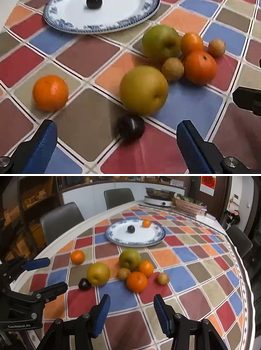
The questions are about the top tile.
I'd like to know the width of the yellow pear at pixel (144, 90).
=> About 4.6 cm, judging by the image.
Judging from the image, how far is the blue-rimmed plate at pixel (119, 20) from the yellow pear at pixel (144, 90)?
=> approx 16.9 cm
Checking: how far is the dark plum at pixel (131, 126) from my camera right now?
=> The depth is 17.1 cm.
